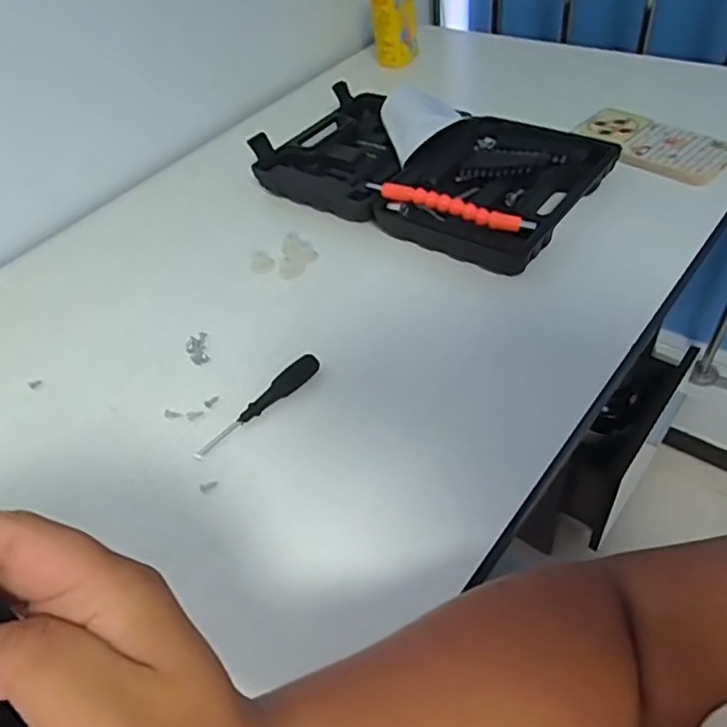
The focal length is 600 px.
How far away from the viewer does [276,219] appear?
655mm

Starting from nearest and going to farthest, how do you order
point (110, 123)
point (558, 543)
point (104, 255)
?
point (104, 255), point (558, 543), point (110, 123)

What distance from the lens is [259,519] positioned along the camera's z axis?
1.359ft

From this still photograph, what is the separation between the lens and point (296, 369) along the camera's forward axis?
0.485 meters

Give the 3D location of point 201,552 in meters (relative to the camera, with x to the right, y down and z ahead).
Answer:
(-0.107, 0.125, 0.397)

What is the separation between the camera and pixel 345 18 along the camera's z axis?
1.023 meters

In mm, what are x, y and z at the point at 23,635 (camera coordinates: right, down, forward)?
(-90, 72, 159)

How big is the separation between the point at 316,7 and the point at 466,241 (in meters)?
0.745

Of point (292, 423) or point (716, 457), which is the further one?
point (716, 457)

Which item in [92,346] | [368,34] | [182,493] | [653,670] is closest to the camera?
[653,670]

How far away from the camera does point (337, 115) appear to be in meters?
0.762

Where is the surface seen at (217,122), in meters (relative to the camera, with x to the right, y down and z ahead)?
(-0.340, -0.562, 1.397)

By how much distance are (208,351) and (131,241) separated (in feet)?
0.745

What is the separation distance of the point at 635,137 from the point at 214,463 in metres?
0.561

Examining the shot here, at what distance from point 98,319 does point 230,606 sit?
0.336 metres

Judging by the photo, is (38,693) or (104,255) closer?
(38,693)

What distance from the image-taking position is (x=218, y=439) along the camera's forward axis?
45.7 cm

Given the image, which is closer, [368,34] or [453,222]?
[453,222]

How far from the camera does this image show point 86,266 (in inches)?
25.68

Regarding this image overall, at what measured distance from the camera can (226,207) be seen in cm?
66.8

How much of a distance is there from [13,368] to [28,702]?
0.461 m

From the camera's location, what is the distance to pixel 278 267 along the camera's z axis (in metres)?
0.589

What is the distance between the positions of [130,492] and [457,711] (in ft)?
0.962
